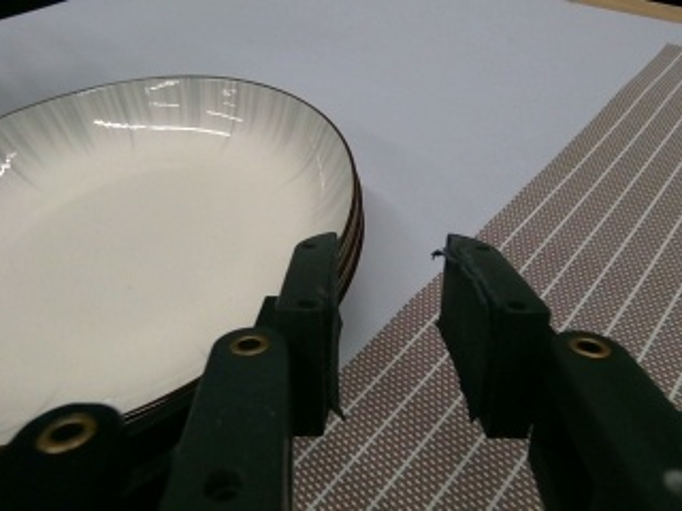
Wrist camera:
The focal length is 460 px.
> Work out how far the point at (88,111) is from the point at (640,33). (Unit: m)
0.362 m.
> Work out how far the point at (627,41) is from the point at (248,290). (Unit: m)
0.318 m.
> Work out how far the point at (275,94) is from the point at (280,194). (Unit: m)
0.046 m.
> camera to the point at (101,469) distance pls
(Unit: m)
0.053 m.
